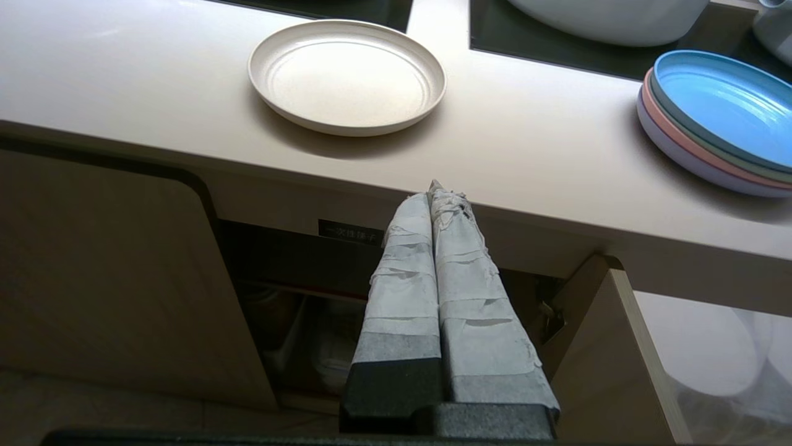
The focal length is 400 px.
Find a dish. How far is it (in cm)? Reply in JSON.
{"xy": [727, 100], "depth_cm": 45.5}
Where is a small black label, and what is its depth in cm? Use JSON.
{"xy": [334, 230], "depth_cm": 40.2}
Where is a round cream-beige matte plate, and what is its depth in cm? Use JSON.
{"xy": [348, 78], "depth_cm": 41.9}
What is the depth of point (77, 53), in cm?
38.6
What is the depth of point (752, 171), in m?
0.35
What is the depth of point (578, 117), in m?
0.44
